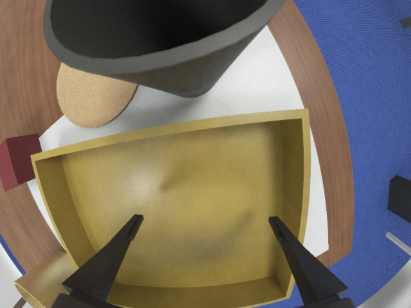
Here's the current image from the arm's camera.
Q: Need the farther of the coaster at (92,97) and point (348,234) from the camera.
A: point (348,234)
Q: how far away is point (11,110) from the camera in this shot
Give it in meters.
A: 0.134
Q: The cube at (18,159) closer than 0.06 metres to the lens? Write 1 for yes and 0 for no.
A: 0
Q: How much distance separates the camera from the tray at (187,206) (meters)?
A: 0.149
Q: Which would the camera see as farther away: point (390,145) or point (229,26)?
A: point (390,145)
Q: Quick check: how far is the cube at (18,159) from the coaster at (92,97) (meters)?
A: 0.106
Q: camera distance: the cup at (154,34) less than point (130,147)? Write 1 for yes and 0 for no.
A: 1
